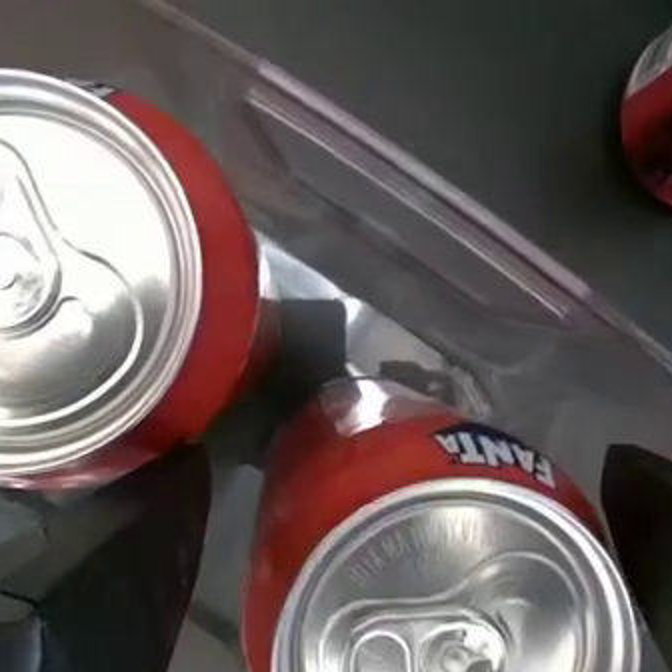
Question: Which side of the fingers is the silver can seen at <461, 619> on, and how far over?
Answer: The left/right displacement of the silver can seen at <461, 619> relative to the tool tip is 0.5 centimetres to the right.

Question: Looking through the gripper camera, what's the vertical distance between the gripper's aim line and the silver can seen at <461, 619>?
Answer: For the arm to point straight at the silver can seen at <461, 619>, its up/down shift in the gripper's own frame is 0.8 centimetres down.

